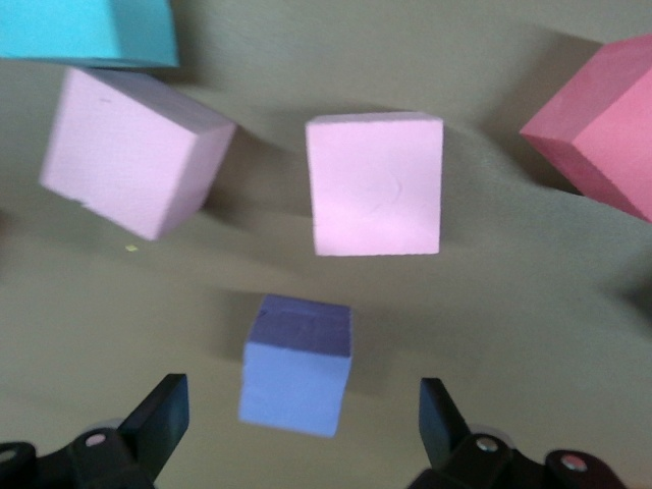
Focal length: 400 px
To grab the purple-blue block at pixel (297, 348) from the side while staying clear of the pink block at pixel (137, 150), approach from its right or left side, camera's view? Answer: right
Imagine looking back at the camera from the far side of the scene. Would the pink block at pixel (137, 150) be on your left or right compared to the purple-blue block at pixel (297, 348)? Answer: right
